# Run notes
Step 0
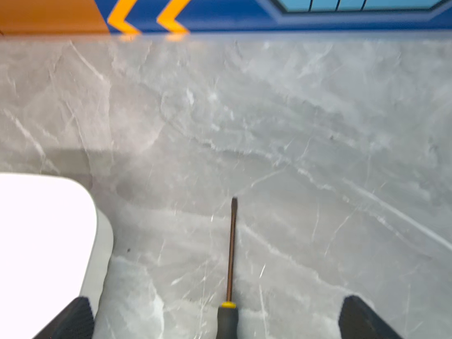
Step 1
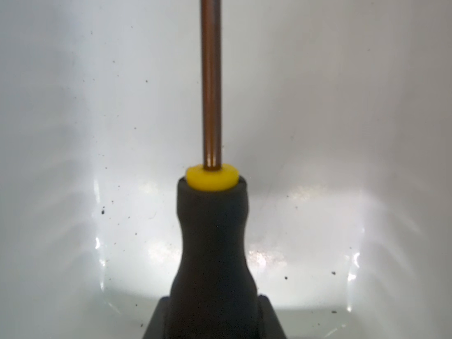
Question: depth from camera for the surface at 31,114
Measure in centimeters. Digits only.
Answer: 10.9

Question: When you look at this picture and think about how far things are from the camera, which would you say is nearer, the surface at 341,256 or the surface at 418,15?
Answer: surface at 418,15

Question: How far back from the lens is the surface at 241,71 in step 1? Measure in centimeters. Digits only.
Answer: 12.1

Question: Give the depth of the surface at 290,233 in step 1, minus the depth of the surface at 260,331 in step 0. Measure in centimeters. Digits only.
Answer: -11.7

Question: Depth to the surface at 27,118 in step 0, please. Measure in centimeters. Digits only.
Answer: 38.5

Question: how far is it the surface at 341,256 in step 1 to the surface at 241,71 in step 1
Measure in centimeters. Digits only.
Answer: 9.7

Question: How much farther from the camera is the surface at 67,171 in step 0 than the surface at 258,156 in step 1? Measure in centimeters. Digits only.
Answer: 21.2

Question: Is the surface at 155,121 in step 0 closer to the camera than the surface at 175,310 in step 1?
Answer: no

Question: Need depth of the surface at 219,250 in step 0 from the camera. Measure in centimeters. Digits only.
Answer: 28.9

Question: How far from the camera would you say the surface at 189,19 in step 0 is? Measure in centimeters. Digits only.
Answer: 42.7

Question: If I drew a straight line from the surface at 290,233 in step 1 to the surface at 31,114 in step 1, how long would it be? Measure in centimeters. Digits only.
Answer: 12.5

